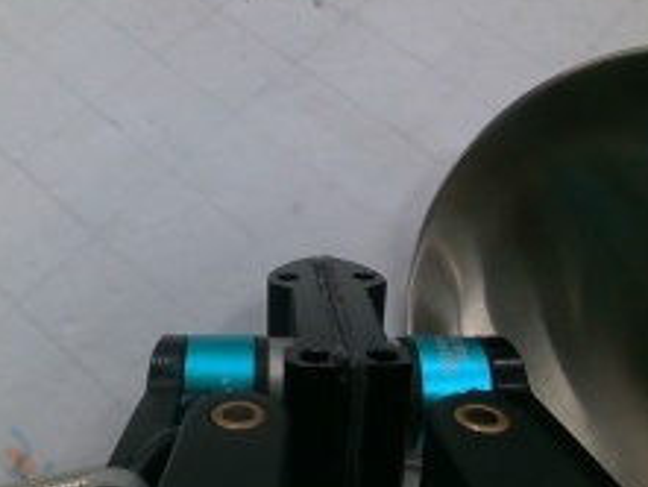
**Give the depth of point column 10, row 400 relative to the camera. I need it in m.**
0.100 m.

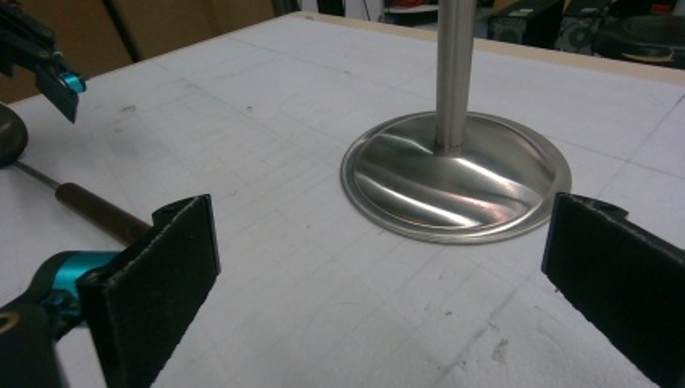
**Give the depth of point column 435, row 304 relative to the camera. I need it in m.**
0.162 m.

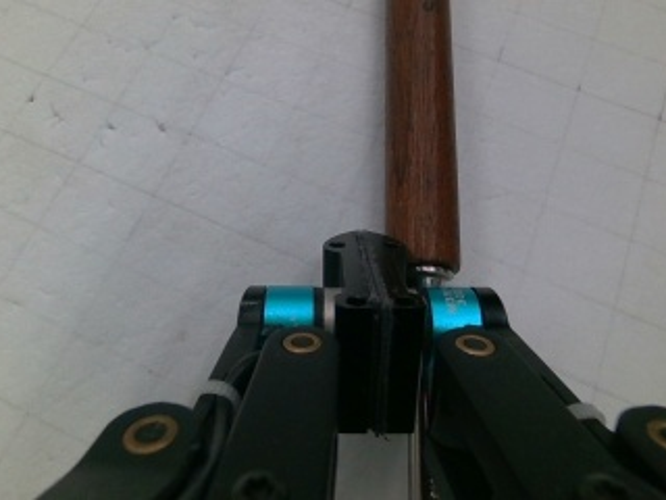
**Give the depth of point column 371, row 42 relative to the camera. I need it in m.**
0.135 m.

